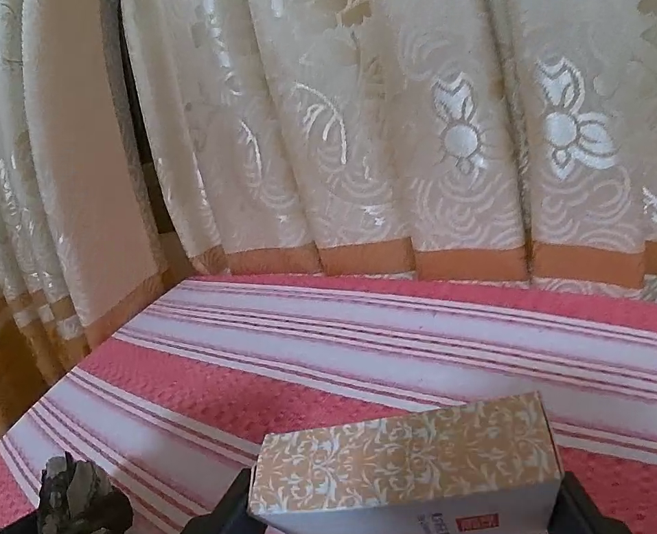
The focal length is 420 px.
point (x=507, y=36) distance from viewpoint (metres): 0.225
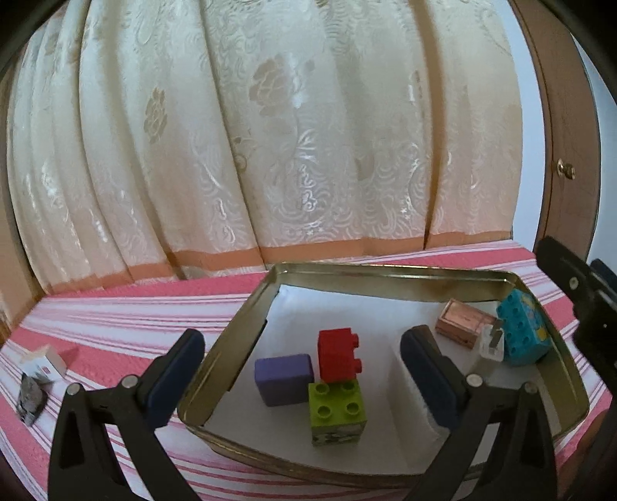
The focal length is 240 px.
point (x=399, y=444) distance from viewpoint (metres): 0.114
